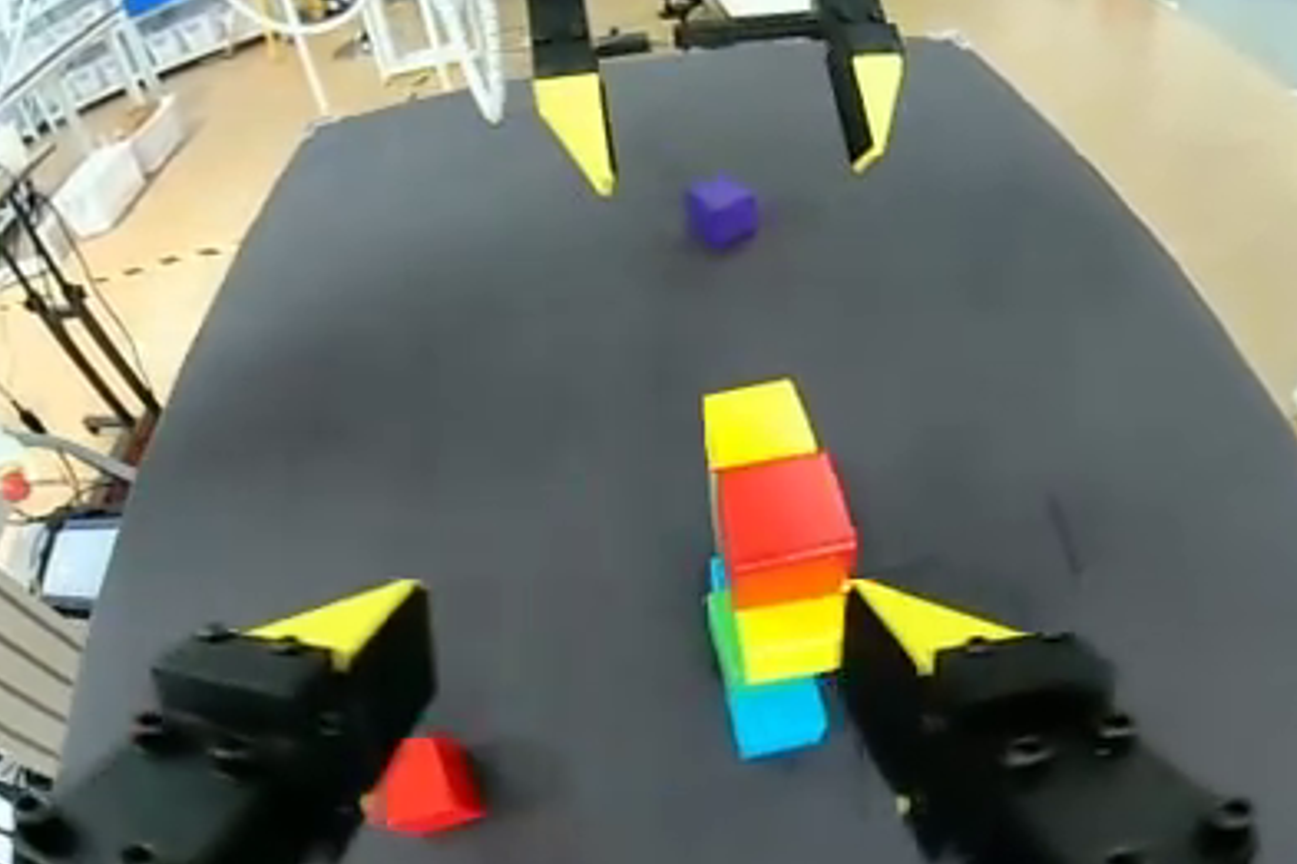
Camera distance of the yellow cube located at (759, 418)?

Approximately 222 mm.

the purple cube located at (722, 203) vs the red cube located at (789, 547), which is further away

Looks like the purple cube.

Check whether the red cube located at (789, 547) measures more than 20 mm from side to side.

yes

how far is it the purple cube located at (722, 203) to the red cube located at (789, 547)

Around 282 mm.

